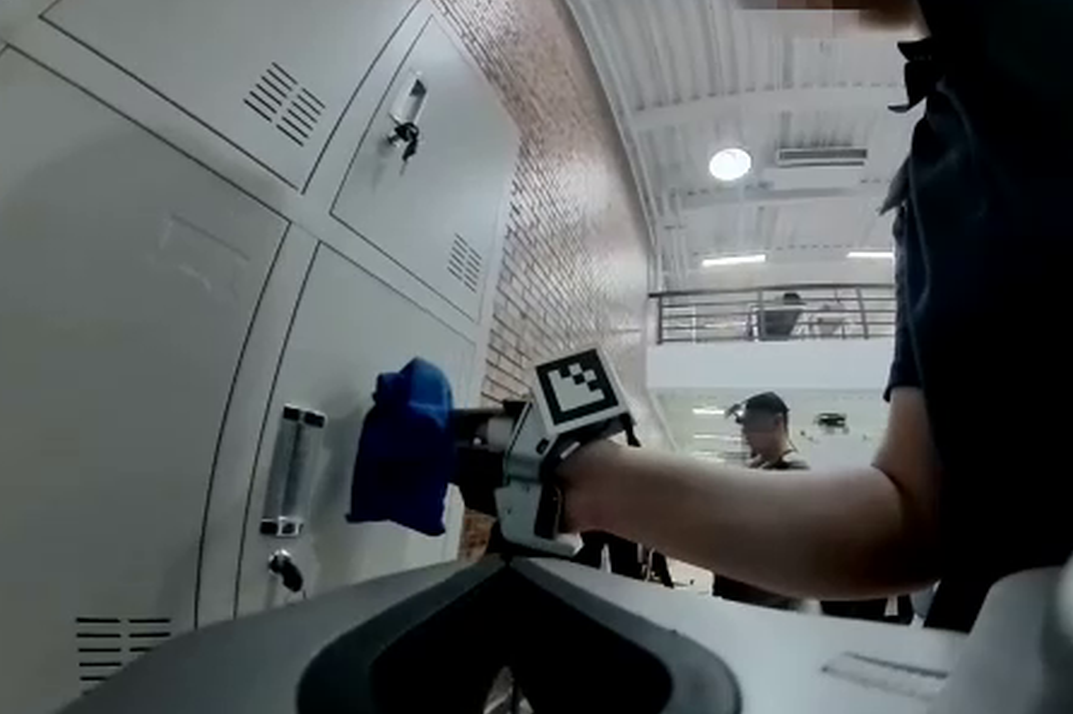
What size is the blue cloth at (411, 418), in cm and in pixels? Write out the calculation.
Actual size ≈ 14.4 cm
Opposite edges: (395, 522), (421, 361)
Size in pixels = √((421 - 395)² + (522 - 361)²) = 163 px
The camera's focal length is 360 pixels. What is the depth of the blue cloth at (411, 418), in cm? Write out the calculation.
Depth = focal length × actual size / size in pixels = 360 × 14.4 / 163 = 31.8 cm
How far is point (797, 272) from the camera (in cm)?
402.9
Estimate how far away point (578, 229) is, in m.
2.292
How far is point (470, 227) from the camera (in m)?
0.499
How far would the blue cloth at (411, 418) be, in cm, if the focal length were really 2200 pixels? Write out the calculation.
Depth = focal length × actual size / size in pixels = 2200 × 14.4 / 163 = 194.4 cm
